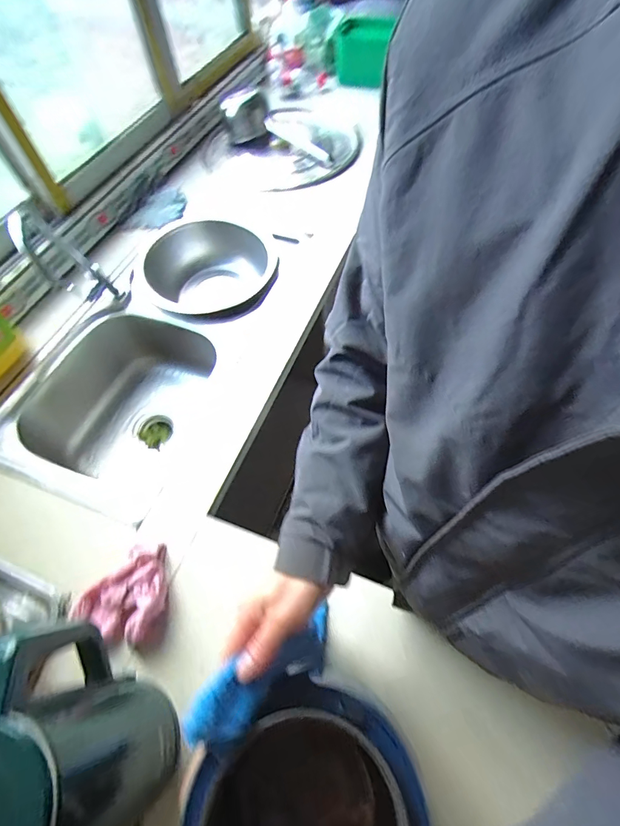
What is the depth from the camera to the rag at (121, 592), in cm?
54.6
